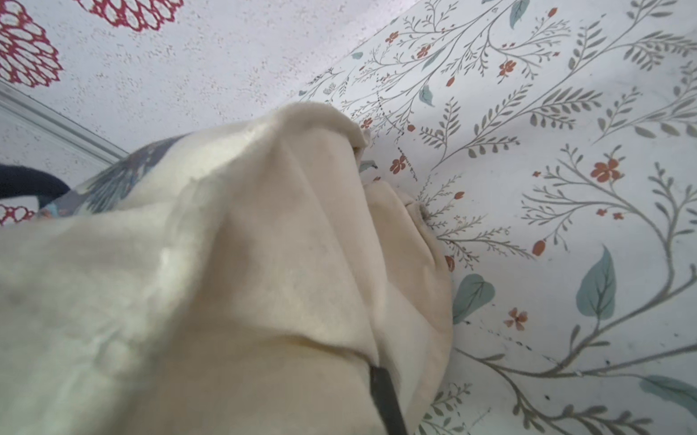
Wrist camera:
[request] Nearer to camera: the point at (x=567, y=325), or the point at (x=372, y=0)? Answer in a sentence.
[reply] Weighing the point at (x=567, y=325) against the point at (x=372, y=0) for camera distance, the nearer is the point at (x=567, y=325).
[request] please estimate depth for the point at (x=242, y=86)
Answer in a sentence.
[reply] The camera depth at the point at (x=242, y=86) is 21.3 inches.
[request] What's the distance to the point at (x=90, y=148) from the camera position? Answer in a sentence.
[reply] As far as I can tell, the point at (x=90, y=148) is 26.5 inches from the camera.
